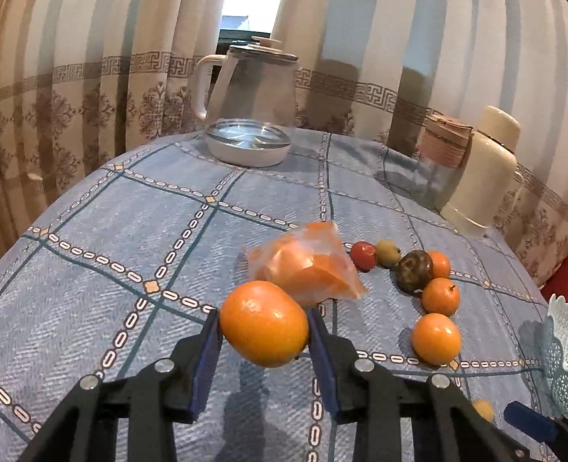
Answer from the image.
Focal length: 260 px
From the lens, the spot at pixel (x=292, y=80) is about 37 cm away.
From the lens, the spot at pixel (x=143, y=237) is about 20 cm away.
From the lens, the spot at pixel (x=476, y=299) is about 25 cm away.
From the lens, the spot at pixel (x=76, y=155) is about 57 cm away.
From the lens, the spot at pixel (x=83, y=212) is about 20 cm away.
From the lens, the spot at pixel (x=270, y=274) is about 17 cm away.
